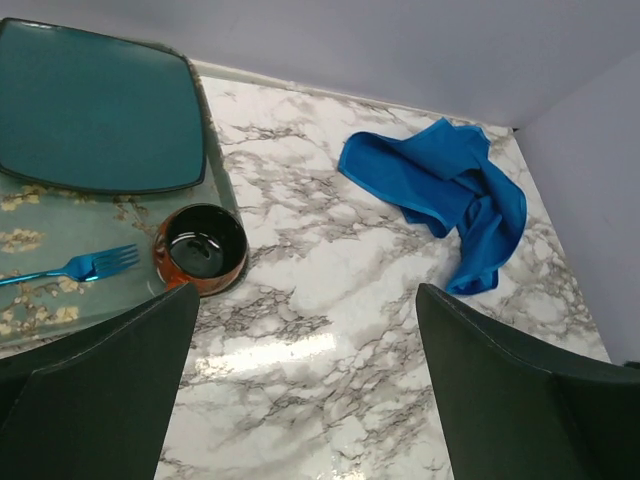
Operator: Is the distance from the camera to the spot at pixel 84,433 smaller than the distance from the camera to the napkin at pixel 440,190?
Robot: Yes
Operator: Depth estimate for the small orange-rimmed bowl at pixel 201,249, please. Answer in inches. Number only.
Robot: 15
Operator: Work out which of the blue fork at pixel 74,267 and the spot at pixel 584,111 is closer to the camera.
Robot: blue fork at pixel 74,267
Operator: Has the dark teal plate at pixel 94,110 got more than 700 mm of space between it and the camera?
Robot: No
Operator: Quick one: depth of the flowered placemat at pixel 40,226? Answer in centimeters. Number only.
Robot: 33
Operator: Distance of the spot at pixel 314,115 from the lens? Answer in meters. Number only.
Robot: 0.56
